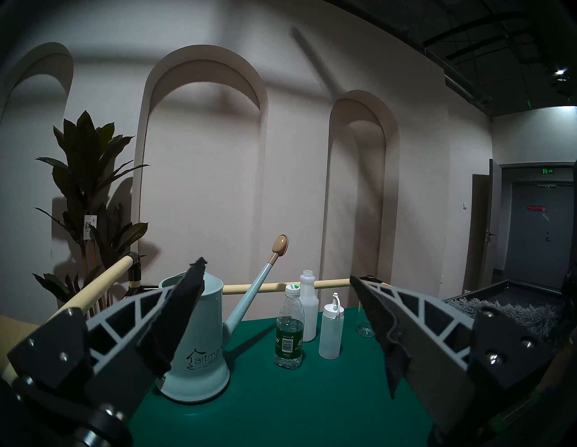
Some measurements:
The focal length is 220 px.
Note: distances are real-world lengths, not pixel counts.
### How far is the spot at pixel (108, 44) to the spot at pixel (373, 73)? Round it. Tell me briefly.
About 209 centimeters apart.

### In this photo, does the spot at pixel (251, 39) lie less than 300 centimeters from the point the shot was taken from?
yes

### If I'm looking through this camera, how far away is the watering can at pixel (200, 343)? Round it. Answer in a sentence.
I'd estimate 35 centimeters.

